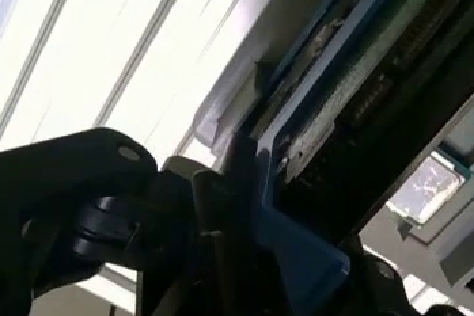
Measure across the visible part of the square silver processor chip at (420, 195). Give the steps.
Physical size ≈ 3.3 cm
Endpoints: (401, 215), (452, 164)
Size in the image = √((452 − 401)² + (215 − 164)²) = 72 px
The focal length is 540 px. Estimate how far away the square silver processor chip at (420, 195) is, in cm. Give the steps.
Depth = focal length × physical size / size in the image = 540 × 3.3 / 72 = 24.8 cm
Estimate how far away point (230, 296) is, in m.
0.08
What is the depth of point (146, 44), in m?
0.24
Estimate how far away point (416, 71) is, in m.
0.12
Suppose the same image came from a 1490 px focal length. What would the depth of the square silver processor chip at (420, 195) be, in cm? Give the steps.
Depth = focal length × physical size / size in the image = 1490 × 3.3 / 72 = 68.3 cm
